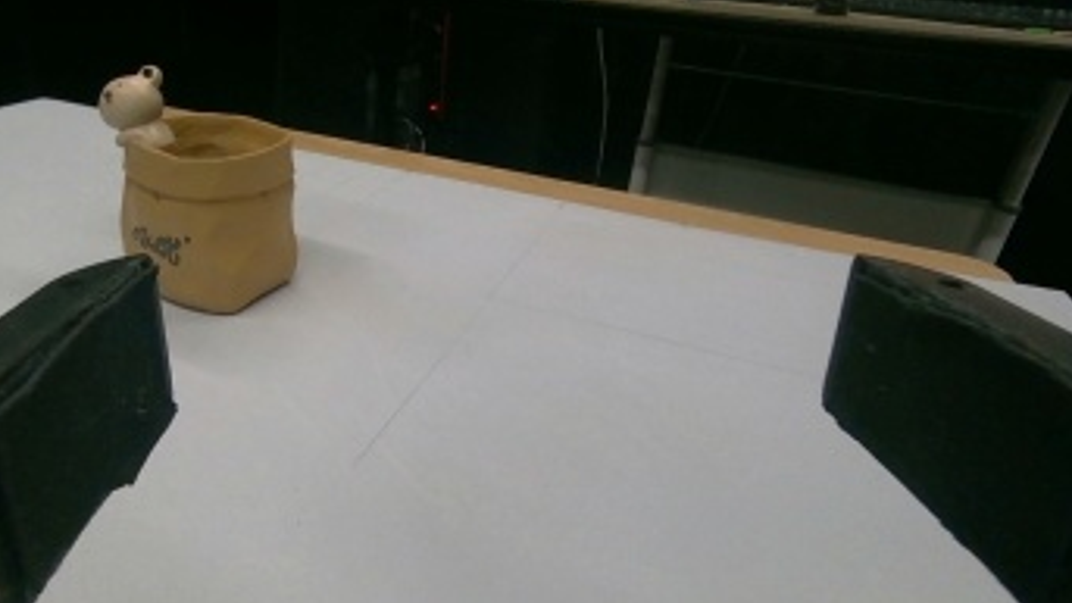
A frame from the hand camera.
To grasp the pot, what opening width is needed in inches?
Looks like 3.0 inches.

Camera-to-pot range in inches?
Approximately 11.7 inches.

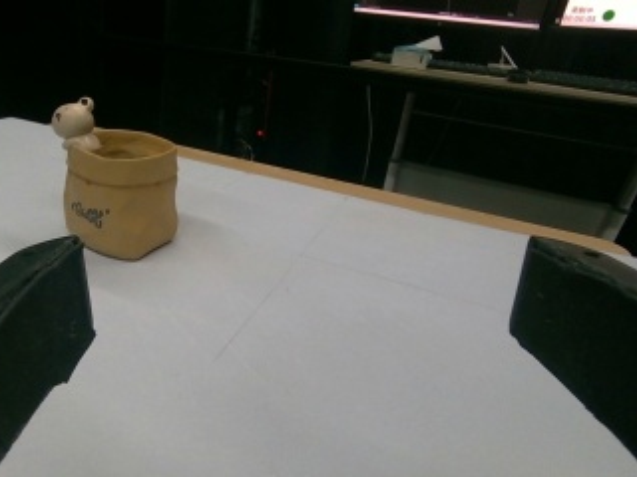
Camera-to-pot range in inches?
Approximately 11.5 inches.

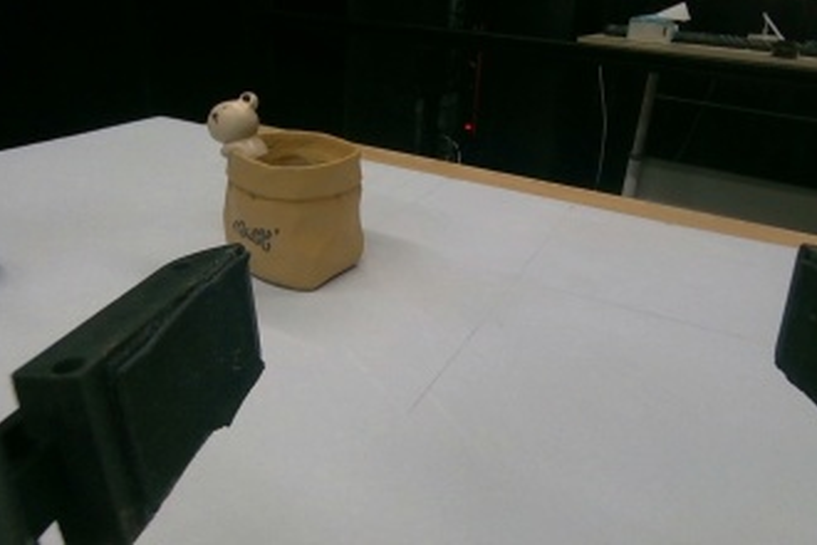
Camera-to-tan pot range in inches?
Approximately 11.7 inches.

